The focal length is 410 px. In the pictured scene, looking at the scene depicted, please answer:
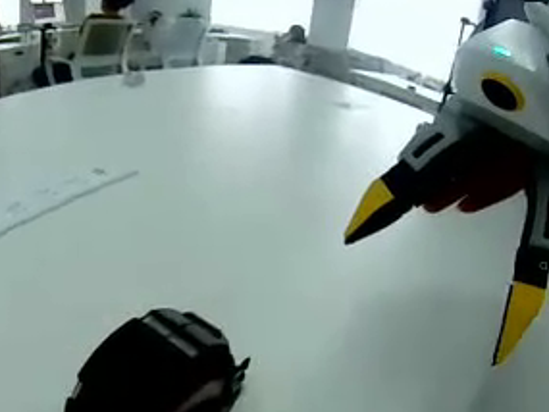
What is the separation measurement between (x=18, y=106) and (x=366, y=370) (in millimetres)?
865

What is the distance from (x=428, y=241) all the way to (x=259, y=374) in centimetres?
33.7

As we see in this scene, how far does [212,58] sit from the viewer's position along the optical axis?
492.1 centimetres

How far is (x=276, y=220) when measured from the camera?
452 mm

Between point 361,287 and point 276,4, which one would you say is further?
point 276,4

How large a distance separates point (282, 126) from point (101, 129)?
362 millimetres

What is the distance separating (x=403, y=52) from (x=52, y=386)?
568.2 centimetres

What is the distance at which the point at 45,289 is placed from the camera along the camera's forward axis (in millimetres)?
278

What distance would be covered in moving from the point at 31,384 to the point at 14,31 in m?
4.382

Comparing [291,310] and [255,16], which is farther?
[255,16]

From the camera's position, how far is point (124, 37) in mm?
3024

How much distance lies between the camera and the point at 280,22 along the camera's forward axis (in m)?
5.617

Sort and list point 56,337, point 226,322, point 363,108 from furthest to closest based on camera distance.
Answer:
1. point 363,108
2. point 226,322
3. point 56,337

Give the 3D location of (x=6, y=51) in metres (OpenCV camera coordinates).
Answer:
(-2.202, -1.561, 2.889)

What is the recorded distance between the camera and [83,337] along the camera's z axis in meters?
0.244

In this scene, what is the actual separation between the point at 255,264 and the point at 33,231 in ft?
0.711

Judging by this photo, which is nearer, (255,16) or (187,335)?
(187,335)

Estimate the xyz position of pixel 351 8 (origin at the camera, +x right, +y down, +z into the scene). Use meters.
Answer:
(1.145, -2.811, 5.184)

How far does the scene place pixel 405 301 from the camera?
1.215 ft

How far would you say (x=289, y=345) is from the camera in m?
0.283

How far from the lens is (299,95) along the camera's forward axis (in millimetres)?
1241

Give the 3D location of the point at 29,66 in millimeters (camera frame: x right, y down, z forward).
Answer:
(-2092, -1435, 3120)

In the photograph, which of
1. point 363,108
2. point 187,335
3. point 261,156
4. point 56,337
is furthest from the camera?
point 363,108
